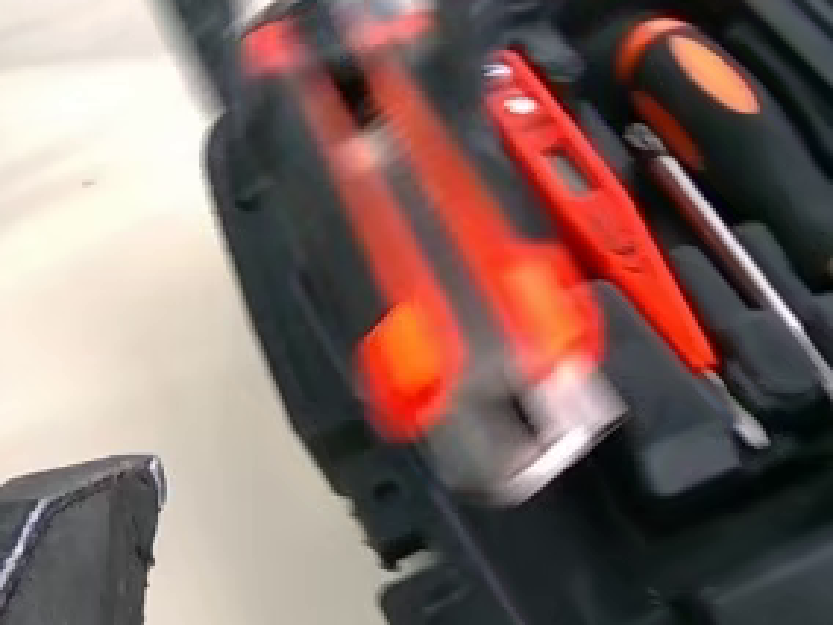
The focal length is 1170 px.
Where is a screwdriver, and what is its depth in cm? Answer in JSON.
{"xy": [605, 230], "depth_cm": 24.9}
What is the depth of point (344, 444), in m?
0.22
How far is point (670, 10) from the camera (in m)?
0.30
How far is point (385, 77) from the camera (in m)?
0.20
